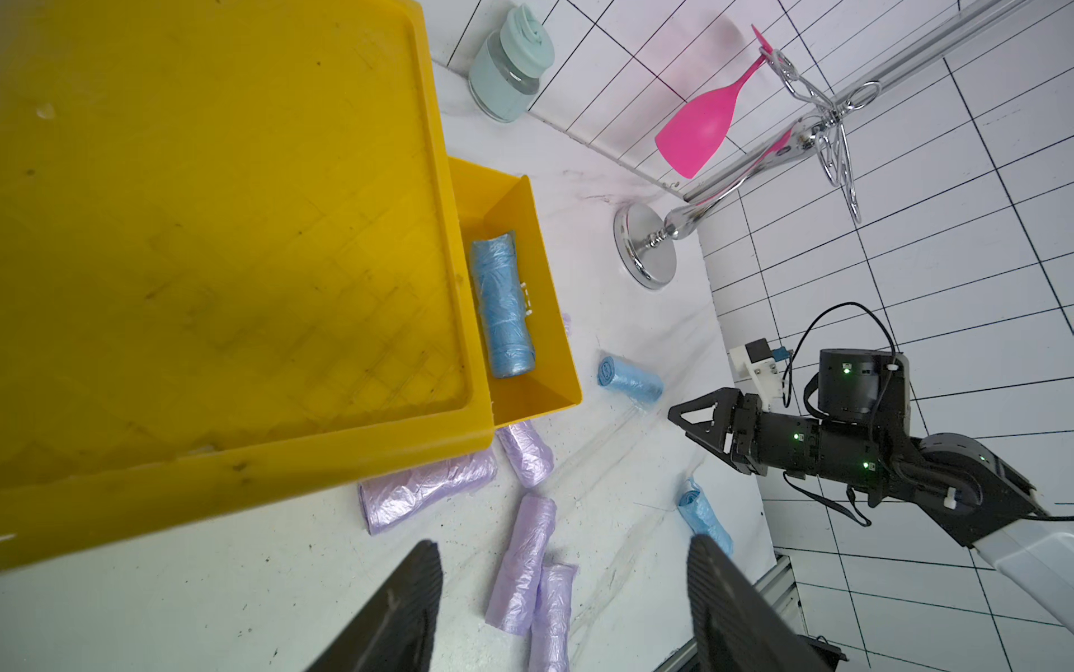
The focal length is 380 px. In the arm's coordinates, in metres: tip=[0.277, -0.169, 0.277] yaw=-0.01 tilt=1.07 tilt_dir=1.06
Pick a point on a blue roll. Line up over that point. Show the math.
Blue roll: at (494, 262)
Spot straight below the gripper: (321, 525)
Error right in the image ≈ 0.063 m
Error up in the image ≈ 0.183 m
Image right, in the arm's axes = (cos(yaw), sin(yaw)) = (cos(-0.01), sin(-0.01)) = (1.000, -0.010)
Image up, in the arm's axes = (-sin(yaw), cos(yaw)) = (0.010, 1.000)
Move = error right * image right + error up * image up = 0.063 * (1.000, -0.010) + 0.183 * (0.010, 1.000) = (0.065, 0.182) m
New position = tip + move = (0.277, -0.169) + (0.065, 0.182) = (0.342, 0.013) m
Distance to move = sqrt(0.065^2 + 0.182^2) = 0.193 m
Lined up before the move (within 0.02 m)? 0.193 >= 0.02, so no
